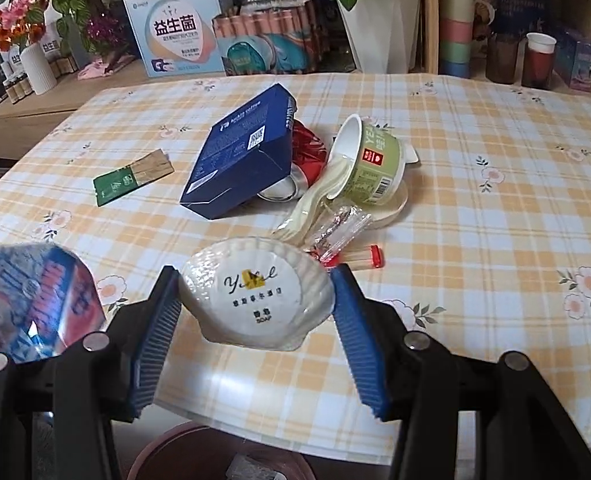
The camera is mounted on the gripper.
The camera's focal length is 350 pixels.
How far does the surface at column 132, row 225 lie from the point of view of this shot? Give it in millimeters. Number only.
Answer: 389
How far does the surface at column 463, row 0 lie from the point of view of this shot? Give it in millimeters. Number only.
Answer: 477
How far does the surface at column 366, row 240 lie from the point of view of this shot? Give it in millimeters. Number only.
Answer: 340
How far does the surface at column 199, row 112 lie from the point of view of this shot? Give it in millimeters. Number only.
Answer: 567
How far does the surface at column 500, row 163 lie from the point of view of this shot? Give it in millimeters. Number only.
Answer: 391
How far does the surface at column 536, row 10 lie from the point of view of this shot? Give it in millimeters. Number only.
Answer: 587
